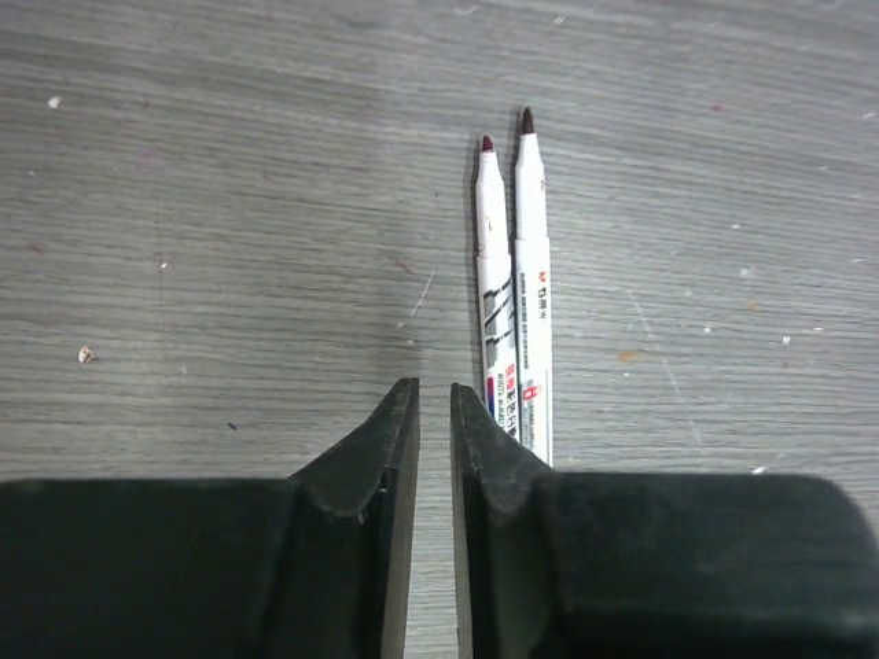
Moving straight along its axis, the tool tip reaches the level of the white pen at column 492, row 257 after 4 centimetres.
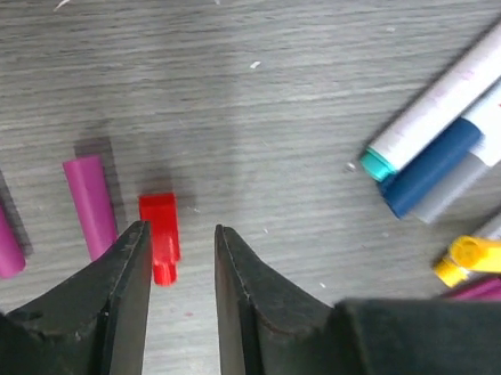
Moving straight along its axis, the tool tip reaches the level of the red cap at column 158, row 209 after 1 centimetre.
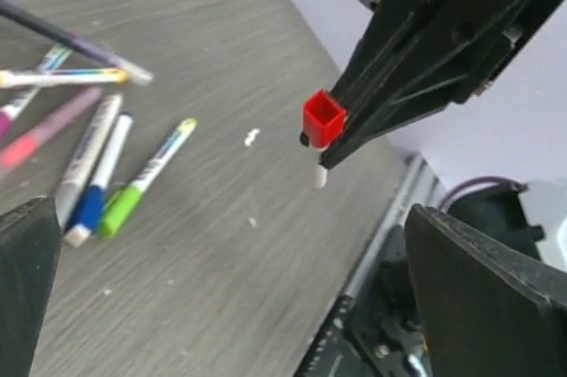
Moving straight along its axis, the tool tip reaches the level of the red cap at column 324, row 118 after 8 centimetres.
